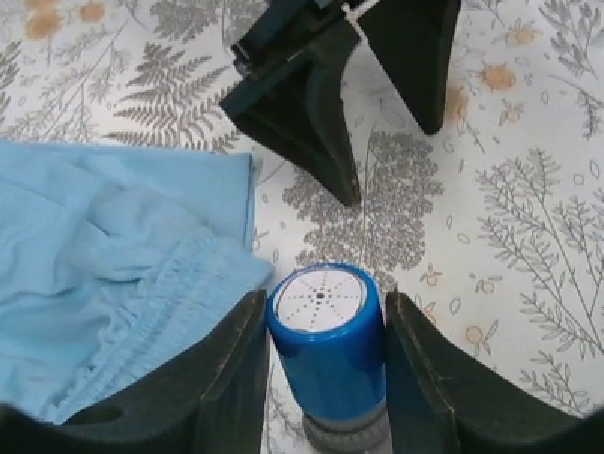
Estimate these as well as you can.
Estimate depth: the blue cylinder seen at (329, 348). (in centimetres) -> 12.9 centimetres
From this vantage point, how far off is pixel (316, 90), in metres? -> 0.239 metres
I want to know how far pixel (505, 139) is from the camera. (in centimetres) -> 33.6 centimetres
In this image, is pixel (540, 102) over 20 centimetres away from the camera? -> yep
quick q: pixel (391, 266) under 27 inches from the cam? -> yep
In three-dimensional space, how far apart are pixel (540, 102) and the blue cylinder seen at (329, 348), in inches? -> 10.7 inches
